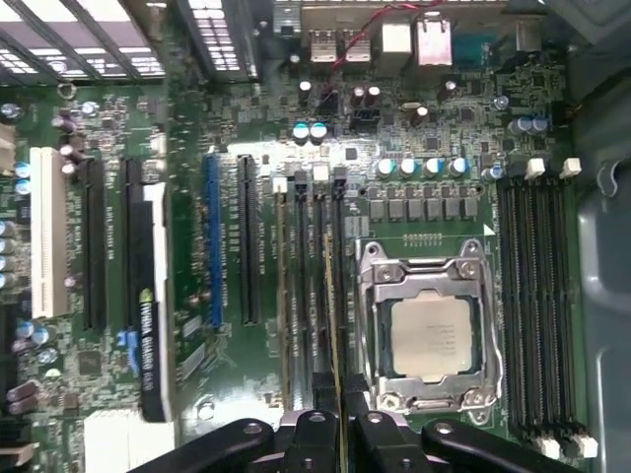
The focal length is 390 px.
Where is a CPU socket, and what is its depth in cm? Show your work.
Position in the image: (426, 334)
Endpoints: (427, 257), (429, 410)
Size in pixels = sqrt((429 - 427)**2 + (410 - 257)**2) = 153 px
Real size ~ 8.2 cm
Depth = focal length * real size / size in pixels = 390 * 8.2 / 153 = 20.9 cm
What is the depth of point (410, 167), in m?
0.21
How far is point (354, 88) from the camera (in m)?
0.21
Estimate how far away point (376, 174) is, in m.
0.22
